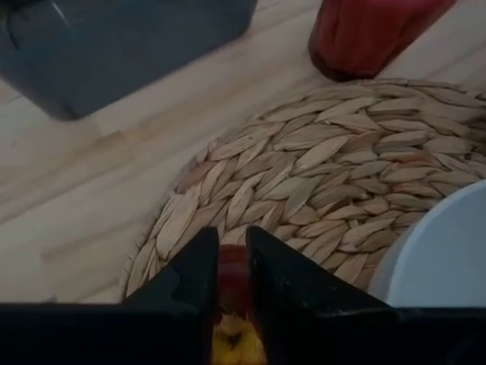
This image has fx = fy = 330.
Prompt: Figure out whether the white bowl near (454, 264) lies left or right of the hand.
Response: Looks like right.

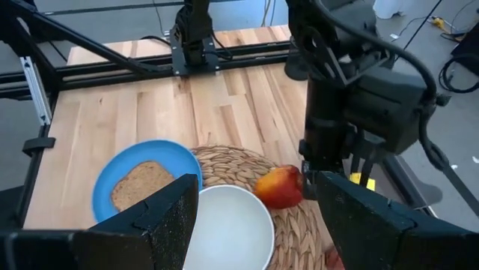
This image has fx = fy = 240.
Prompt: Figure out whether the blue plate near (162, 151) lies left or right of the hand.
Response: Looks like left.

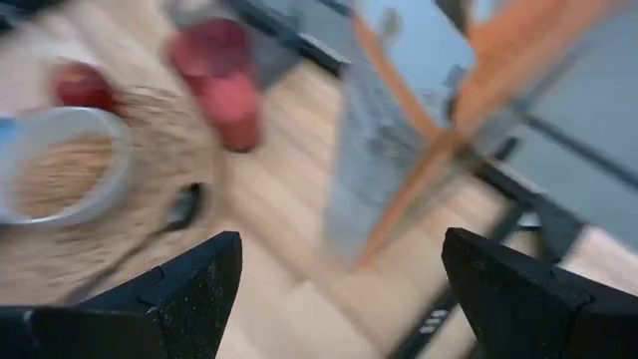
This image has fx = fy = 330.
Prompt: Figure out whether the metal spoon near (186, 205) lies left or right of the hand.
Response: Looks like left.

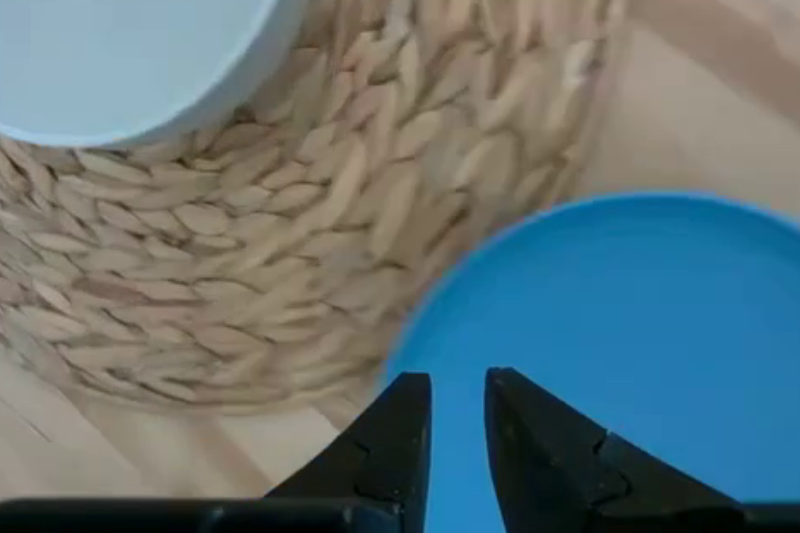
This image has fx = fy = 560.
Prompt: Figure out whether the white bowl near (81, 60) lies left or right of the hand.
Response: Looks like left.

